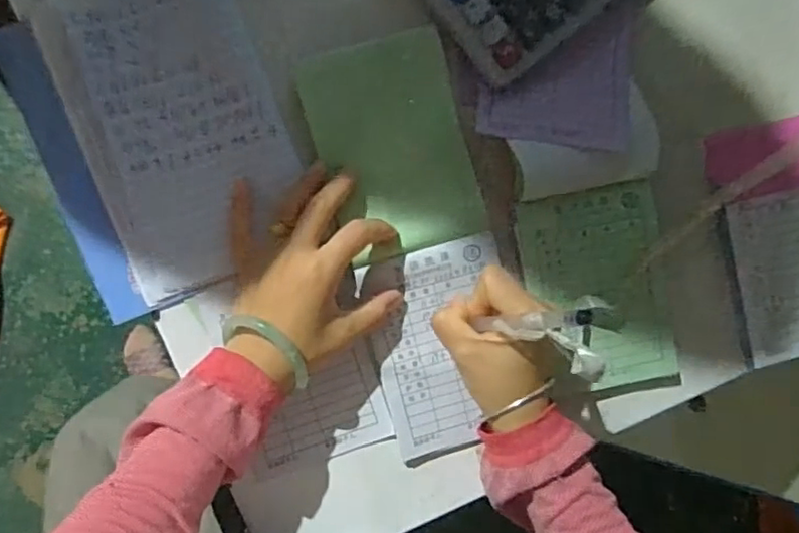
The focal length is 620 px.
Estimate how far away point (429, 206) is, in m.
0.438
